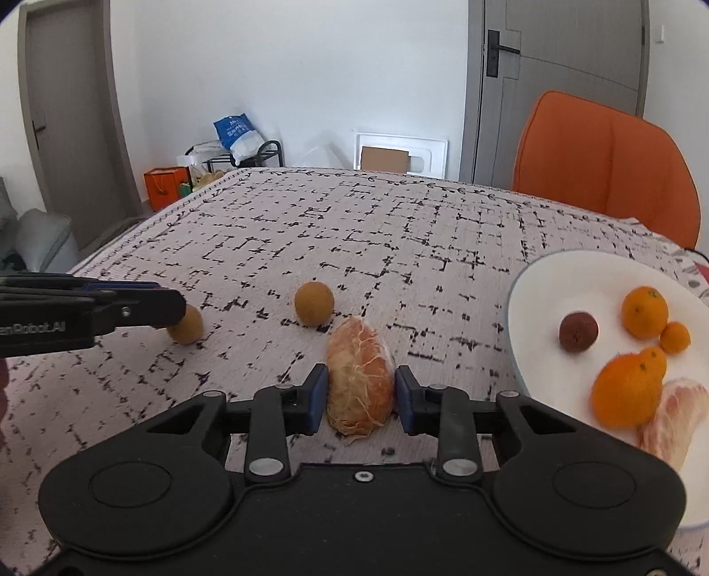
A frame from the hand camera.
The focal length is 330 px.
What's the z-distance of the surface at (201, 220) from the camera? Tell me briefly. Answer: 340 mm.
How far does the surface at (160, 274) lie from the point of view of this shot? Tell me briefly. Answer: Looks like 248 mm.
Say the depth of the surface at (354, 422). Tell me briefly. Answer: Approximately 125 mm.
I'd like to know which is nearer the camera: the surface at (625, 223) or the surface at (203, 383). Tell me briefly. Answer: Going with the surface at (203, 383).
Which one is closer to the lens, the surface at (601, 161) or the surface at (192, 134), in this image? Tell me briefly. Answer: The surface at (601, 161) sits closer.
